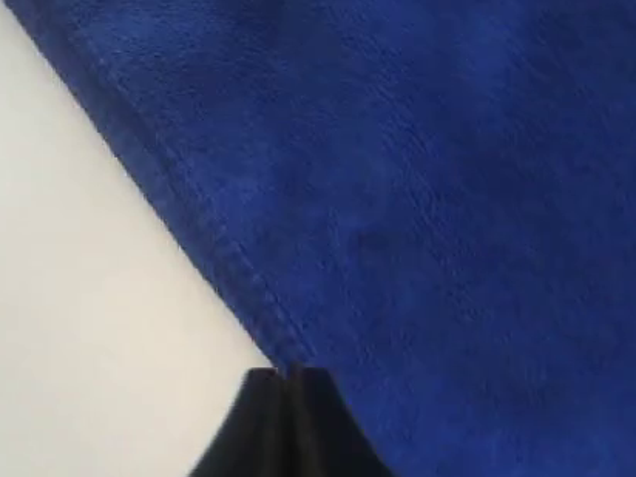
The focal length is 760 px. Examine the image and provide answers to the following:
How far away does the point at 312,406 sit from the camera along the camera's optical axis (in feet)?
0.331

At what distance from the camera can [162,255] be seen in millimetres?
193

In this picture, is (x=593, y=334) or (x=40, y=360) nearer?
(x=593, y=334)

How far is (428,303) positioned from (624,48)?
0.068 meters

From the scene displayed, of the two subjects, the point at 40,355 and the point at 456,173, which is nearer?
the point at 456,173

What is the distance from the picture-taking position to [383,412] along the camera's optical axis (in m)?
0.173

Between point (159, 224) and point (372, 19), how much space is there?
73 mm

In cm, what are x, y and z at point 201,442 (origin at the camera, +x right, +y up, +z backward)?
(-2.9, -5.1, -19.1)

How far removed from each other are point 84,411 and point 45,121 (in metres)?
0.077

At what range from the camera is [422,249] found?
17.2 centimetres

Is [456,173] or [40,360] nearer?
[456,173]

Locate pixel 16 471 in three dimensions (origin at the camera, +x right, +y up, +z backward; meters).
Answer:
(-0.081, -0.062, -0.202)

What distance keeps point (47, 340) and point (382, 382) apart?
0.090 meters

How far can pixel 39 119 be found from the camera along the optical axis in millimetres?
198

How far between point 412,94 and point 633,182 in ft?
0.164

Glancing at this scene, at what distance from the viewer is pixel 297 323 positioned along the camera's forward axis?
176 mm

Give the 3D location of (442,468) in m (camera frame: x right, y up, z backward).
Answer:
(0.027, -0.050, -0.170)

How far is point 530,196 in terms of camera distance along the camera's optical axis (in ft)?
0.554

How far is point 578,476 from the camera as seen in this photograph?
0.540 feet

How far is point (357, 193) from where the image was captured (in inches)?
6.84
